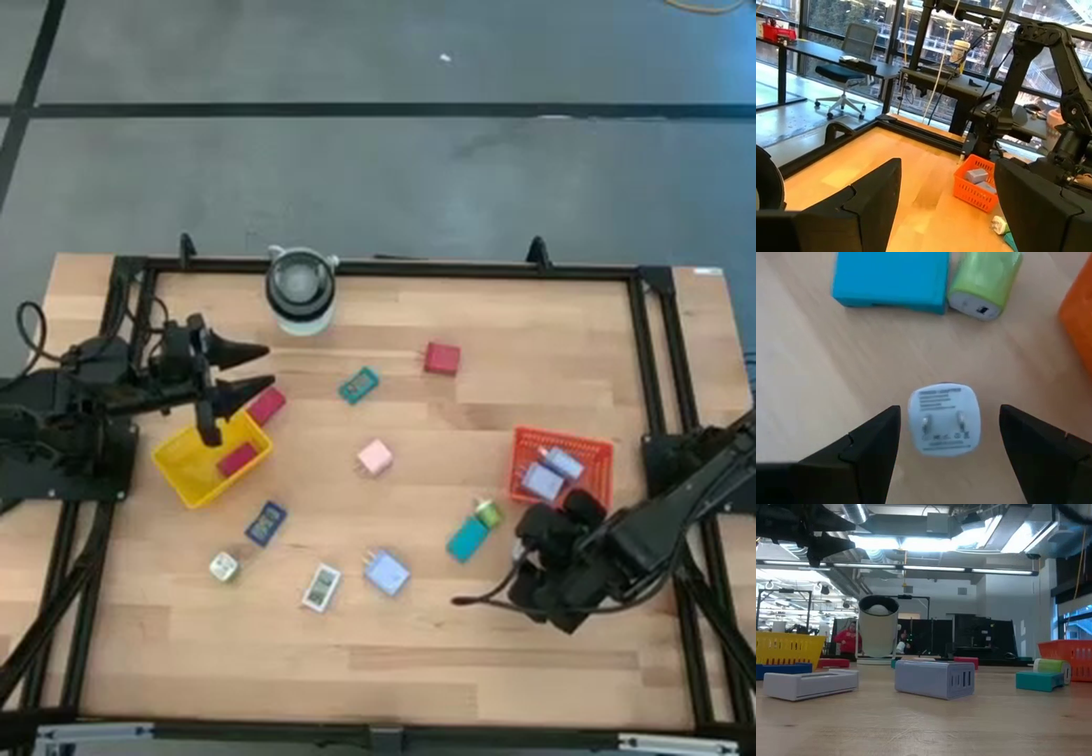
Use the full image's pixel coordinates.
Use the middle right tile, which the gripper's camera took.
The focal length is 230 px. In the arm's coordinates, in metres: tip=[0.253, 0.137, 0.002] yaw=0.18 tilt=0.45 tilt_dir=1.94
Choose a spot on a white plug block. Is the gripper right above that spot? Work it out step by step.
White plug block: at (944, 420)
Going straight down, the gripper lands at: (953, 415)
Error right in the image ≈ -0.004 m
Error up in the image ≈ 0.000 m
Image right, in the arm's axes = (cos(yaw), sin(yaw)) = (cos(0.18), sin(0.18)) = (0.984, 0.179)
Image up, in the arm's axes = (-sin(yaw), cos(yaw)) = (-0.179, 0.984)
Move = error right × image right + error up × image up = -0.004 × (0.984, 0.179) + 0.000 × (-0.179, 0.984) = (-0.004, -0.001) m
Goal = tip + move = (0.253, 0.137) + (-0.004, -0.001) = (0.249, 0.136) m
Length of the move = √((-0.004)² + (-0.001)²) = 0.004 m
Lined up (within 0.02 m)? 0.004 < 0.02, so yes
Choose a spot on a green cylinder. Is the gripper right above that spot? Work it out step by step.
Green cylinder: at (984, 284)
Going straight down, the gripper lands at: (953, 415)
Error right in the image ≈ 0.015 m
Error up in the image ≈ 0.060 m
Image right, in the arm's axes = (cos(yaw), sin(yaw)) = (cos(0.18), sin(0.18)) = (0.984, 0.179)
Image up, in the arm's axes = (-sin(yaw), cos(yaw)) = (-0.179, 0.984)
Move = error right × image right + error up × image up = 0.015 × (0.984, 0.179) + 0.060 × (-0.179, 0.984) = (0.004, 0.062) m
Goal = tip + move = (0.253, 0.137) + (0.004, 0.062) = (0.257, 0.199) m
Length of the move = √(0.004² + 0.062²) = 0.062 m
Lined up (within 0.02 m)? 0.062 ≥ 0.02, so no
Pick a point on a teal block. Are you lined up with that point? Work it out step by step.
Teal block: at (891, 280)
Going straight down, the gripper lands at: (953, 415)
Error right in the image ≈ -0.032 m
Error up in the image ≈ 0.071 m
Image right, in the arm's axes = (cos(yaw), sin(yaw)) = (cos(0.18), sin(0.18)) = (0.984, 0.179)
Image up, in the arm's axes = (-sin(yaw), cos(yaw)) = (-0.179, 0.984)
Move = error right × image right + error up × image up = -0.032 × (0.984, 0.179) + 0.071 × (-0.179, 0.984) = (-0.044, 0.064) m
Goal = tip + move = (0.253, 0.137) + (-0.044, 0.064) = (0.209, 0.201) m
Length of the move = √((-0.044)² + 0.064²) = 0.078 m
Lined up (within 0.02 m)? 0.078 ≥ 0.02, so no
